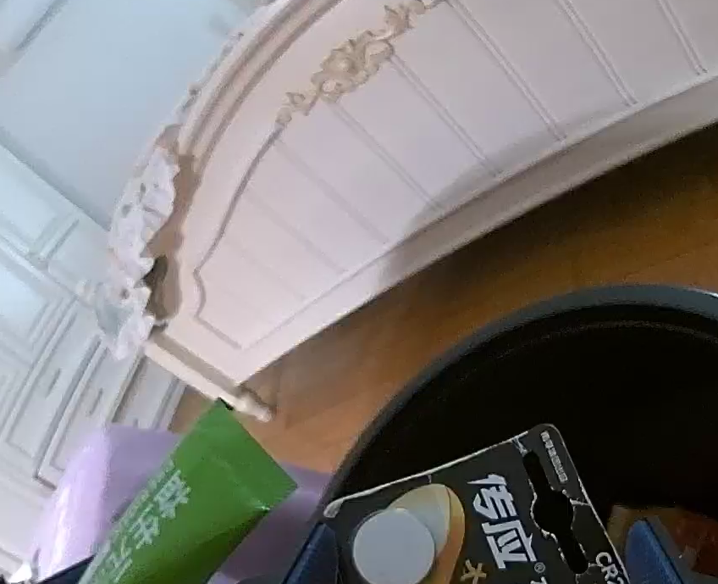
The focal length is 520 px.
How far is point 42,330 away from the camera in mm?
2240

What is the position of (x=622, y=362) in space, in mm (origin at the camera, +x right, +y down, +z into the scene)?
(127, 31, 229)

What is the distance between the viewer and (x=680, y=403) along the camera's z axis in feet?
0.724

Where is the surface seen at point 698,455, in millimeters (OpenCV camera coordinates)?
(189, 87, 238)

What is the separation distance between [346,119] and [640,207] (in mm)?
583

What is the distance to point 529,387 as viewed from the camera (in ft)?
0.866

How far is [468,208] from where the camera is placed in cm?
97.0

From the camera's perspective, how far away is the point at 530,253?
3.587ft

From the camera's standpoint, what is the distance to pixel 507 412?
274mm

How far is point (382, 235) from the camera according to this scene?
1.064 meters

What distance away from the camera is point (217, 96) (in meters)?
0.869

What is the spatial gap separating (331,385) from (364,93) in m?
0.800

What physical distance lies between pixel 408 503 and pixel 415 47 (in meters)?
0.799

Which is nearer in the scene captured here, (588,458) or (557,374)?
(557,374)

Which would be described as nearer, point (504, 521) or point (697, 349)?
point (504, 521)

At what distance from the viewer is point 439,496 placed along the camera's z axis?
4.77 inches

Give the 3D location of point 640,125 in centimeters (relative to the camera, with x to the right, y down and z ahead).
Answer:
(45.0, -30.4, 76.4)

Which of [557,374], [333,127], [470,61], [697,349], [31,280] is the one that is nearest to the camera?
[697,349]

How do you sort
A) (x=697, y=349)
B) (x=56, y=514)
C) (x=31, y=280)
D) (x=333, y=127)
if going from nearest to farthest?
(x=697, y=349), (x=56, y=514), (x=333, y=127), (x=31, y=280)

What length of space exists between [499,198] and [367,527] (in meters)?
0.891

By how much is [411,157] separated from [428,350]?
0.443m

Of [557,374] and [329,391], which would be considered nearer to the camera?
[557,374]

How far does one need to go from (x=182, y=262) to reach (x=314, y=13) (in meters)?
0.653
